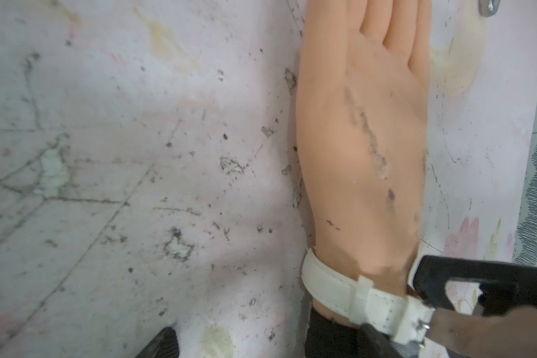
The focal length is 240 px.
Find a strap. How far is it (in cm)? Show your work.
Location: (400, 316)
Opposite edges: (352, 322), (372, 281)
Apparent size = √((372 − 352)² + (322 − 281)²) = 46 px
Physical size ≈ 1.9 cm
Depth = focal length × physical size ÷ apparent size = 240 × 1.9 ÷ 46 = 9.9 cm
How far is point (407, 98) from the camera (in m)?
0.12
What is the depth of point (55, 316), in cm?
7.4
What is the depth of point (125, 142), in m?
0.08
